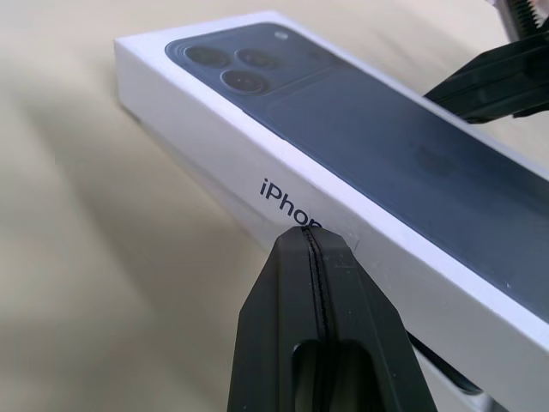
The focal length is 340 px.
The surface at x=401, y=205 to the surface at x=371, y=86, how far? ~7.0 centimetres.
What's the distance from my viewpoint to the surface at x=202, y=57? ~12.5 centimetres.
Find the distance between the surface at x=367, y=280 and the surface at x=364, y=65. ~11.9 centimetres.
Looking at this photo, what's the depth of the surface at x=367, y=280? ~7.0 centimetres.
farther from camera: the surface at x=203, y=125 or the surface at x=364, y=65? The surface at x=364, y=65.
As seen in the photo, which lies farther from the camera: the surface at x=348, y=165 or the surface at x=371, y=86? The surface at x=371, y=86.
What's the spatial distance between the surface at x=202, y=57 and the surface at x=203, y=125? ~3.1 centimetres.
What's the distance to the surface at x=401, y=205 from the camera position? ~9.6 centimetres.
